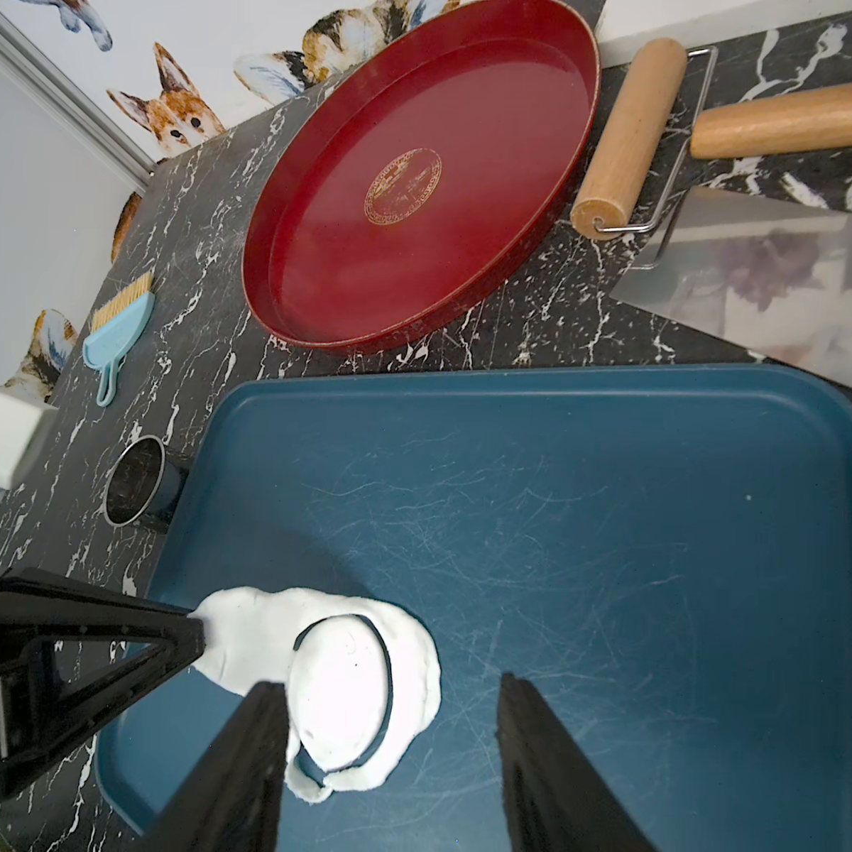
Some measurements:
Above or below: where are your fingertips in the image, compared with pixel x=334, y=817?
above
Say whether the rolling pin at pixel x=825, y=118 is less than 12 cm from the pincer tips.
no
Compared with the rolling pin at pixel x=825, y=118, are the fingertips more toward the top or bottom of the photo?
bottom
